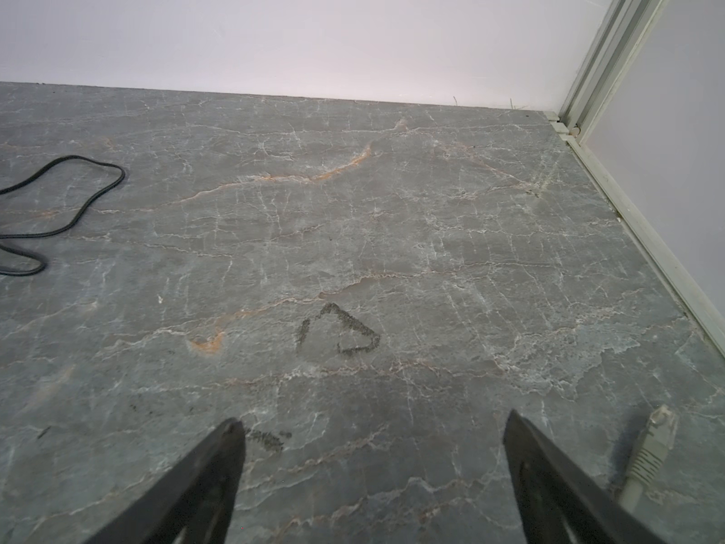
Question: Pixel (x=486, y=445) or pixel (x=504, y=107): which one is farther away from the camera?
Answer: Looks like pixel (x=504, y=107).

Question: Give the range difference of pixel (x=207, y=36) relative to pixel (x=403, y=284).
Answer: Depth difference is 14.4 cm.

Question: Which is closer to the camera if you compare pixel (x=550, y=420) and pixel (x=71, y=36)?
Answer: Pixel (x=550, y=420), I think.

